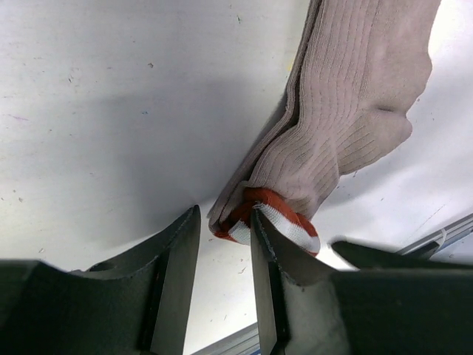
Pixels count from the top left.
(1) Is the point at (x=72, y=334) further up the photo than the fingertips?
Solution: No.
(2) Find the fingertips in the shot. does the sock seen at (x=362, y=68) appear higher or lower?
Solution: In the shot, the sock seen at (x=362, y=68) appears higher than the fingertips.
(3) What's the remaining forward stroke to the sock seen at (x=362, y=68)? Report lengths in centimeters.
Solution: Projected onto the approach axis, the distance from the fingertips to the sock seen at (x=362, y=68) comes to 5.3 cm.
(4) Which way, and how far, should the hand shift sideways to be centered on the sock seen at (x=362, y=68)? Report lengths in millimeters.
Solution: The left/right gap between the gripper fingers and the sock seen at (x=362, y=68) measures 69 mm right.
